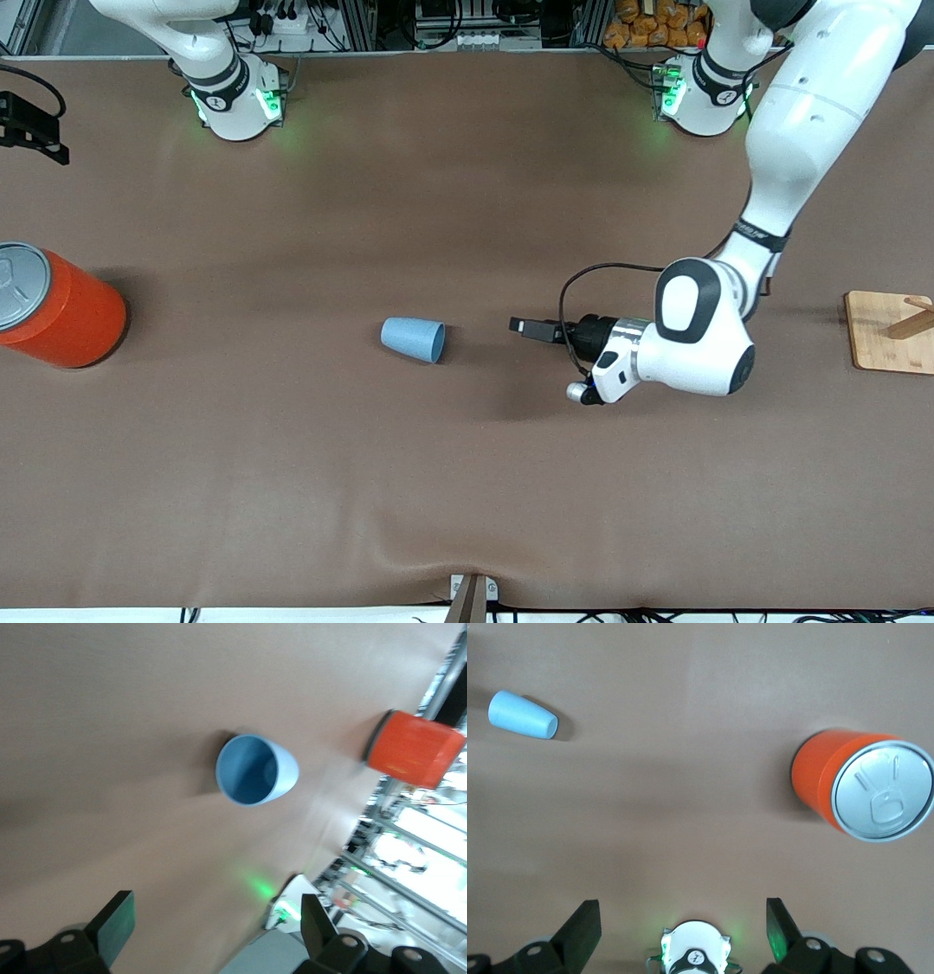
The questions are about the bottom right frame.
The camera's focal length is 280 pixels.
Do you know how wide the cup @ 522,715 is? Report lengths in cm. 7.0 cm.
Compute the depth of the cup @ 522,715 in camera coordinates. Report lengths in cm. 55.6 cm.
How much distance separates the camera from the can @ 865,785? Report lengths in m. 0.435 m.
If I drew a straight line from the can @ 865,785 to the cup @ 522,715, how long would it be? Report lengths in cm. 63.9 cm.
